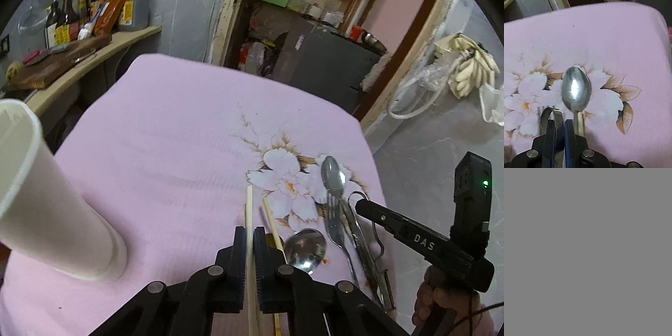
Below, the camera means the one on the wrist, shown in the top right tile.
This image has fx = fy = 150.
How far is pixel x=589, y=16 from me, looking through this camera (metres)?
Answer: 0.264
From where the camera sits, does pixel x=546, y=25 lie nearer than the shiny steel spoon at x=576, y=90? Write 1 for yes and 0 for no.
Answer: 0
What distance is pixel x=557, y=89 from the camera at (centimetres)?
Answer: 19.3
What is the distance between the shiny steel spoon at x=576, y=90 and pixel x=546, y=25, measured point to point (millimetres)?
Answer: 190
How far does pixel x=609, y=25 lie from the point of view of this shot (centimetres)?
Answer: 23.6
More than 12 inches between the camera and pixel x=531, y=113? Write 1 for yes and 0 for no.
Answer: 0
